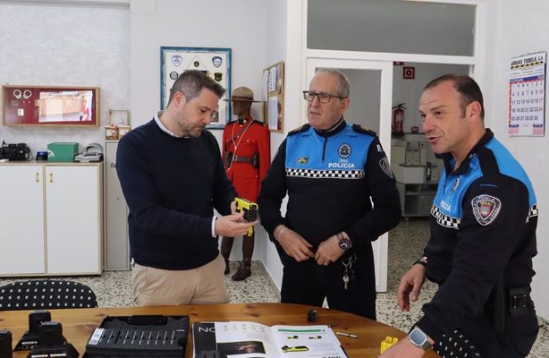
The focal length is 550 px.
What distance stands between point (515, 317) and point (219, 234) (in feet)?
3.44

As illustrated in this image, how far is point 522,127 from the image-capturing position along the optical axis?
410cm

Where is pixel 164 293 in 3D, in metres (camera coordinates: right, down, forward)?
(-0.46, 0.48, 2.31)

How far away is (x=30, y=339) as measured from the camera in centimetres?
167

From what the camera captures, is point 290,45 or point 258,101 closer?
point 290,45

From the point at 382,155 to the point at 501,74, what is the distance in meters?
2.49

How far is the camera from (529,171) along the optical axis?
4.01 meters

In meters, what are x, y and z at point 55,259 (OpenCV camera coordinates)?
(-2.03, 0.74, 5.09)

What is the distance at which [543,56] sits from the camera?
3.84m

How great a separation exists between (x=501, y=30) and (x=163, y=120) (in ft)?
10.6

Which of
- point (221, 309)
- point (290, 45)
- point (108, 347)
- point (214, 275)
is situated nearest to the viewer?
point (108, 347)

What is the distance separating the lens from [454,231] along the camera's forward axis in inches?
66.6

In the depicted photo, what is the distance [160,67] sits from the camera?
5.40m

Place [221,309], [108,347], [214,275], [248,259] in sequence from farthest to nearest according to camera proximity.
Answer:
[248,259] > [214,275] > [221,309] > [108,347]

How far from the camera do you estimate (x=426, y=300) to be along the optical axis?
4.62 metres

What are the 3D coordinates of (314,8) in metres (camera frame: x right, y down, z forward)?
(0.32, -1.37, 4.44)

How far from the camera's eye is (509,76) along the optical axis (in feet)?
14.2

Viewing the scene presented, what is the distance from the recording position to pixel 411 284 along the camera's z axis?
77.2 inches

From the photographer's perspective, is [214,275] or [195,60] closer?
[214,275]

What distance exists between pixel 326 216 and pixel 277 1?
3.00 m

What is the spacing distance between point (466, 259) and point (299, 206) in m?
1.05

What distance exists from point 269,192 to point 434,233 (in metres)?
0.97
